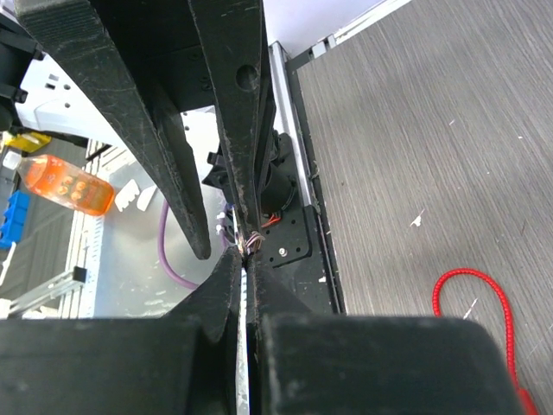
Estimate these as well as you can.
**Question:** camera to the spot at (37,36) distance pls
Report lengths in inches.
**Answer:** approx. 4.2in

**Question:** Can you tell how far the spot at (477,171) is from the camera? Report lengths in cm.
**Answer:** approx. 39.7cm

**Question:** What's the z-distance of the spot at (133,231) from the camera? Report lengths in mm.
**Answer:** approx. 687mm

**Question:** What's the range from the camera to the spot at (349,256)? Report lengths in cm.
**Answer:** approx. 43.8cm

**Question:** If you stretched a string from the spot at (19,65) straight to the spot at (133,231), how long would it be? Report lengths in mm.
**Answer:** approx. 397mm

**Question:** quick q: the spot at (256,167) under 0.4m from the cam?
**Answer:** yes

